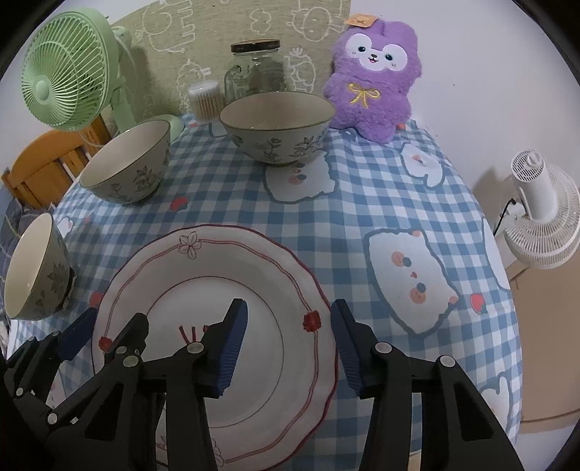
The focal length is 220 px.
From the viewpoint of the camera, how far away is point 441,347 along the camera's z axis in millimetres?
135

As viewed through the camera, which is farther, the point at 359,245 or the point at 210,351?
the point at 359,245

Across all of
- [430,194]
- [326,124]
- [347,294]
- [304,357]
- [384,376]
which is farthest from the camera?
[430,194]

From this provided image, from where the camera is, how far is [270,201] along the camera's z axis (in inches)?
8.59

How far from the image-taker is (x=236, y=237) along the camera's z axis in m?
0.155

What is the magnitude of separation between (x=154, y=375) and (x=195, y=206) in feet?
0.622

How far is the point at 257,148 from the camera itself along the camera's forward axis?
19.7 centimetres

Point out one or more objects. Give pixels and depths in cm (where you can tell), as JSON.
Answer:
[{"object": "plate", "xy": [225, 261], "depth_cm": 15.7}, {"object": "white fan", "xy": [540, 214]}]

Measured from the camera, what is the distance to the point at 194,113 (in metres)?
0.310

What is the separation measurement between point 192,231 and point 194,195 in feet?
0.283

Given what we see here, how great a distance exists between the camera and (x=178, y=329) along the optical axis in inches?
5.63

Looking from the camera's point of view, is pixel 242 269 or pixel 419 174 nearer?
pixel 242 269

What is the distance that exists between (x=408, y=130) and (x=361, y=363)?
40.2 cm

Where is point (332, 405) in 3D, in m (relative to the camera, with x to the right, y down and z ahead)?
(0.029, 0.105, 0.120)

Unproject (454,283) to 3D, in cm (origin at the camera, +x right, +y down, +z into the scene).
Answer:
(15.5, 3.2, 16.5)

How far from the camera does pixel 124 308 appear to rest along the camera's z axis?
134 mm

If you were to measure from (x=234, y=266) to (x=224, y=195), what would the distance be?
102 mm

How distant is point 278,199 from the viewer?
0.220m
